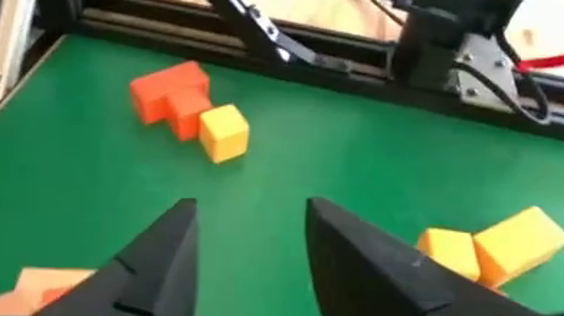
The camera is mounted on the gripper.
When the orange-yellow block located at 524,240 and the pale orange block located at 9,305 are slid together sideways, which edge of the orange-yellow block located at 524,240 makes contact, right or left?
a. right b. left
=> b. left
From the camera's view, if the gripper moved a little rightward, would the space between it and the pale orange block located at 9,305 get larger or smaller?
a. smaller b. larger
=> b. larger
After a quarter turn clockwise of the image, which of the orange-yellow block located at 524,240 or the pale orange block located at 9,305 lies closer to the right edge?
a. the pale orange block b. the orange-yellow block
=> b. the orange-yellow block
